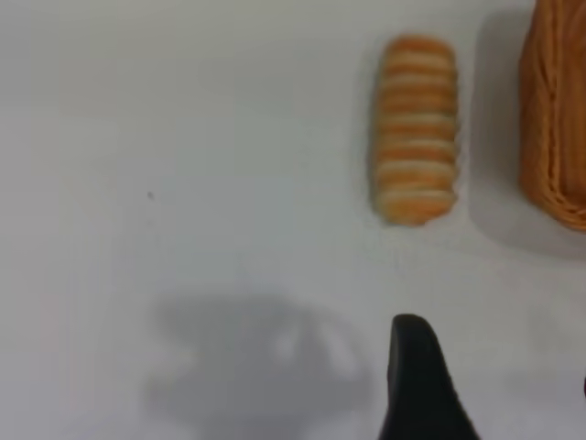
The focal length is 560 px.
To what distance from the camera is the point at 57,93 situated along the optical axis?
1.416ft

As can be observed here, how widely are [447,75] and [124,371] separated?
12.51 inches

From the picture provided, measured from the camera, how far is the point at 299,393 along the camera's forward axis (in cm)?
40.7

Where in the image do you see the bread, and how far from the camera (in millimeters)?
[414, 128], 404 millimeters

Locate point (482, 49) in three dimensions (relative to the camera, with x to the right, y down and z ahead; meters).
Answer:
(0.149, -0.145, 0.461)

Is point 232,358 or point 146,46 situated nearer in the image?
point 232,358

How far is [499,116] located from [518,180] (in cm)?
5.4

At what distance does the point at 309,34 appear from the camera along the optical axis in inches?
17.85

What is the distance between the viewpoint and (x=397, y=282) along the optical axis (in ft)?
1.39

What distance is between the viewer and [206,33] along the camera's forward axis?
0.45 metres

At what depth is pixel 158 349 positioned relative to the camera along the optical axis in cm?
40.6

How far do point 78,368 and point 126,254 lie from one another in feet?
0.28

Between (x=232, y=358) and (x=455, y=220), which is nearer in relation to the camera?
(x=232, y=358)

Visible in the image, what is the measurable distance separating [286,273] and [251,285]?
0.090ft

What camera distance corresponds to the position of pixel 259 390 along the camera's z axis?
406 millimetres

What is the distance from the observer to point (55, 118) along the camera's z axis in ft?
1.40

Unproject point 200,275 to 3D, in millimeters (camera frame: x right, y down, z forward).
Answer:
(-73, 36, 416)
